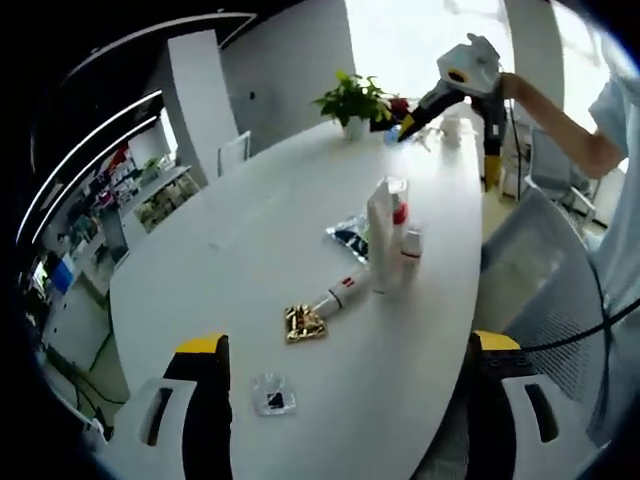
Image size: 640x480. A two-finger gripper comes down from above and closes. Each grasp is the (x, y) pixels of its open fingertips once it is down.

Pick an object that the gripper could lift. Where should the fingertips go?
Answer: [[365, 202], [409, 203]]

